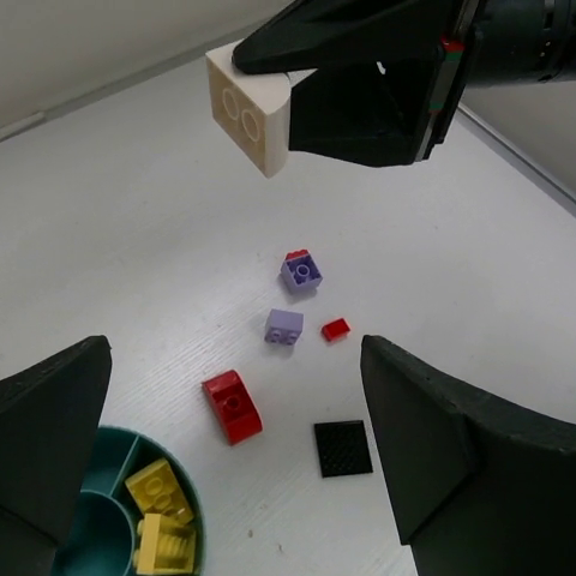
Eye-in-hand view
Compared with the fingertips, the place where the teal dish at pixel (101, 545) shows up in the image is lower.
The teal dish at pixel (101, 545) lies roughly 27.7 cm from the fingertips.
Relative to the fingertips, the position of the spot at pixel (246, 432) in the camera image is lower.
